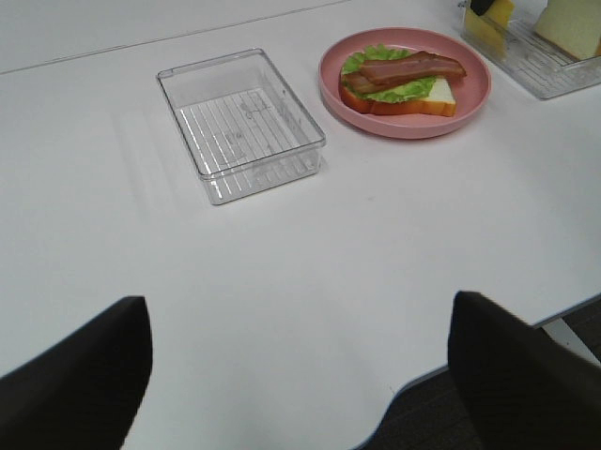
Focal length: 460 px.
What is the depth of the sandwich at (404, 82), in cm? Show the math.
Real size ≈ 13.2 cm
Edge pixels: (341, 75), (450, 88)
Apparent size = sqrt((450 - 341)^2 + (88 - 75)^2) = 110 px
Distance = focal length * real size / apparent size = 460 * 13.2 / 110 = 55.2 cm
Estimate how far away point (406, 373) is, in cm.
35.9
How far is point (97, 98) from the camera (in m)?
0.588
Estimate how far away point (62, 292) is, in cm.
40.6
